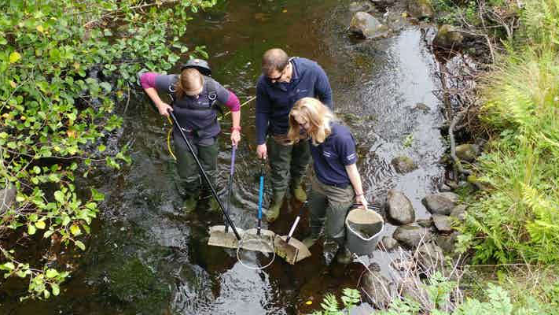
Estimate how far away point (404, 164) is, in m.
6.52
